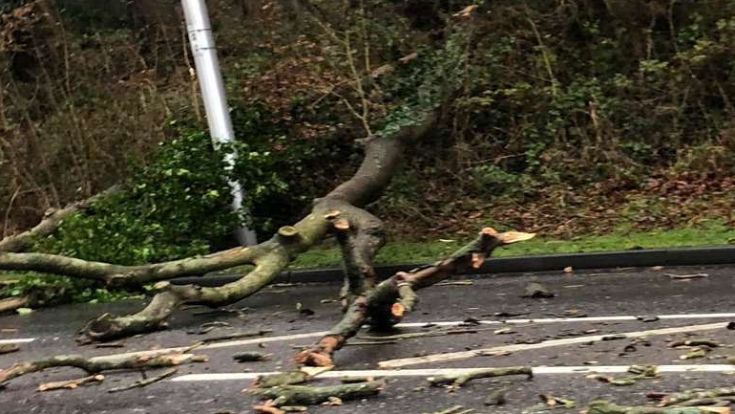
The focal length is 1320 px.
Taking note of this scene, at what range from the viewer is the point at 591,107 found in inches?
698

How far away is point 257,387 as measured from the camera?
835cm

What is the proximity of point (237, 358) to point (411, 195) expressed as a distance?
25.3 ft

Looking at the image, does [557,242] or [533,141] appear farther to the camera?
[533,141]

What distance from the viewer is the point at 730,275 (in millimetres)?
11680

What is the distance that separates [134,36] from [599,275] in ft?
38.9

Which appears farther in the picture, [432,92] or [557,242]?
[432,92]

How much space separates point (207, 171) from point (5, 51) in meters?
6.24

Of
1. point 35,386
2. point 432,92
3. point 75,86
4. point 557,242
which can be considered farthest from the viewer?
point 75,86

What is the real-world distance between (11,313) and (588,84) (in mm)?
8353

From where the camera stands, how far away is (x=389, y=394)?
310 inches

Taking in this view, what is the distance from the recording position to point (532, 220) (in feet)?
52.5

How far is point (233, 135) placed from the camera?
16.5m

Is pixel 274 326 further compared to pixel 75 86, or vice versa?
pixel 75 86

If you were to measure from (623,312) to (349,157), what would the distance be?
8120 millimetres

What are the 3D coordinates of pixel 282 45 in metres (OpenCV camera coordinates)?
(-1.23, -2.32, 19.02)

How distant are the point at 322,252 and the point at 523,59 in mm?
5001

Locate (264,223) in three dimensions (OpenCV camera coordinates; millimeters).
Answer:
(-1287, 205, 16601)

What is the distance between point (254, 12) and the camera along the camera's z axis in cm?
2247

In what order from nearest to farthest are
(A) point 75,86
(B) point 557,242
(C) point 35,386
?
(C) point 35,386
(B) point 557,242
(A) point 75,86

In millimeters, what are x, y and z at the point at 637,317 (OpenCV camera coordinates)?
(2020, 829, 9796)

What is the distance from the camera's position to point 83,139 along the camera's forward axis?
62.9 ft

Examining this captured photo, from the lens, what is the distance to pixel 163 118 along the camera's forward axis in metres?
18.9
